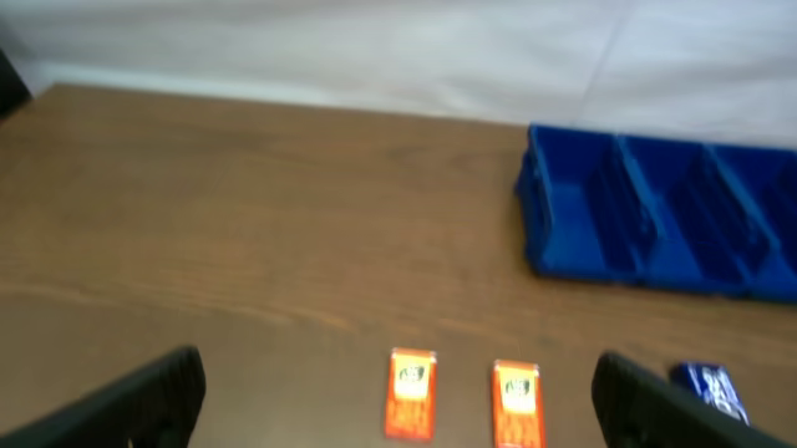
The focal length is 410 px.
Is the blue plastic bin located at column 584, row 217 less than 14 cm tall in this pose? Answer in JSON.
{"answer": true}

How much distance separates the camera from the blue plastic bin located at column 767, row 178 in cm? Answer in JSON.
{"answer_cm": 46.2}

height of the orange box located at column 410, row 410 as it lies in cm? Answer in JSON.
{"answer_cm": 1.5}

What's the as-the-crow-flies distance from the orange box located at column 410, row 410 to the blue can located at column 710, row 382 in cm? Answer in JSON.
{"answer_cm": 24.2}

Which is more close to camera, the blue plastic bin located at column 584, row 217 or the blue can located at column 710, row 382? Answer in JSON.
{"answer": "blue can"}

